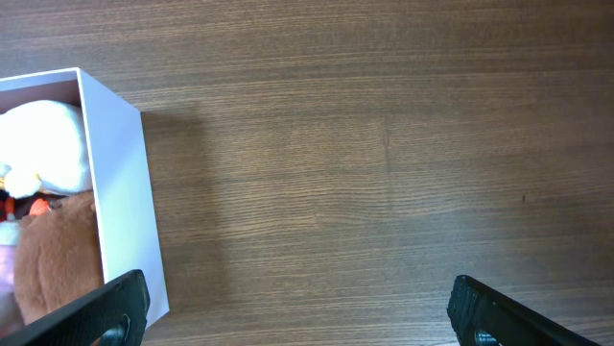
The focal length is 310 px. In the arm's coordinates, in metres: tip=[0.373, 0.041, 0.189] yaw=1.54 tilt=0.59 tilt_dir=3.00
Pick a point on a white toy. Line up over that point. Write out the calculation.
White toy: at (43, 147)
Spot straight below the gripper: (288, 242)
Gap right in the image ≈ -0.177 m
Gap up in the image ≈ 0.070 m
Image right, in the arm's axes = (cos(yaw), sin(yaw)) = (cos(1.54), sin(1.54)) = (0.031, 1.000)
Image up, in the arm's axes = (-sin(yaw), cos(yaw)) = (-1.000, 0.031)
Move = gap right × image right + gap up × image up = -0.177 × (0.031, 1.000) + 0.070 × (-1.000, 0.031) = (-0.075, -0.175) m
New position = tip + move = (0.373, 0.041) + (-0.075, -0.175) = (0.298, -0.134) m
Length of the move = √((-0.075)² + (-0.175)²) = 0.190 m
Already lined up (within 0.02 m)? 0.190 ≥ 0.02, so no
